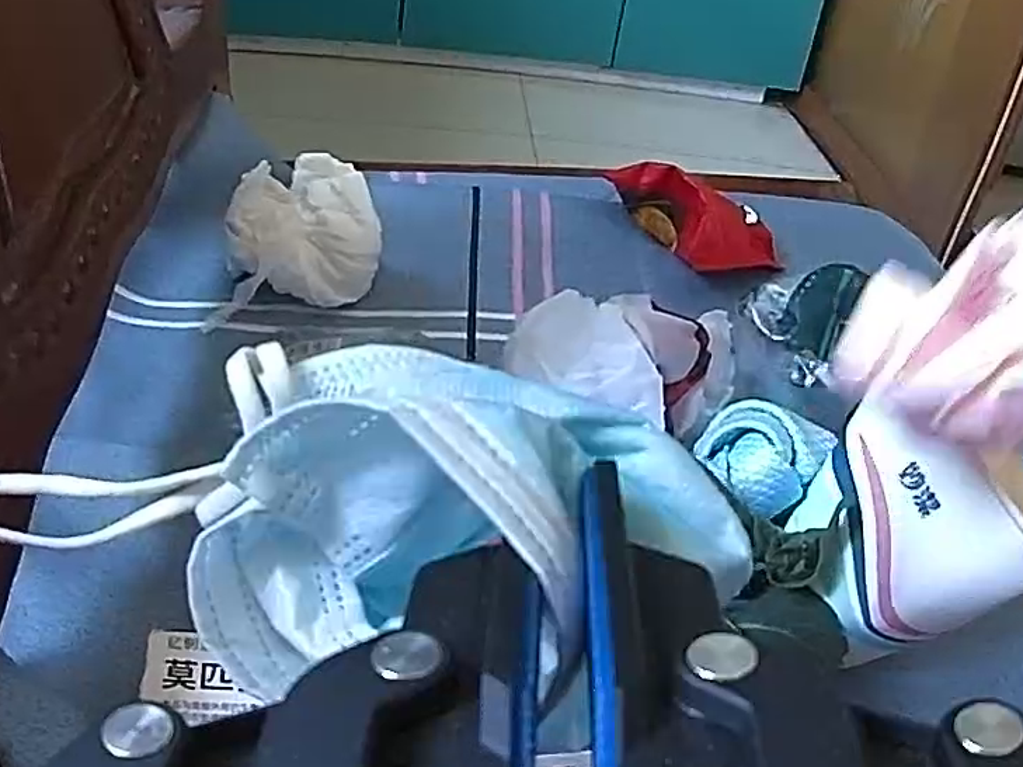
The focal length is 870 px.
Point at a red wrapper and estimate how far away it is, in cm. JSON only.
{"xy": [706, 215], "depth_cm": 40.3}
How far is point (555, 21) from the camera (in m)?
1.627
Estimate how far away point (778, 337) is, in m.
0.307
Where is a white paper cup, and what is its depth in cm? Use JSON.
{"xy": [945, 552], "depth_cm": 21.5}
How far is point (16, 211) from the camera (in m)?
0.202
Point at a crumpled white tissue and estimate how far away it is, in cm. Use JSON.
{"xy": [313, 229], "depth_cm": 34.8}
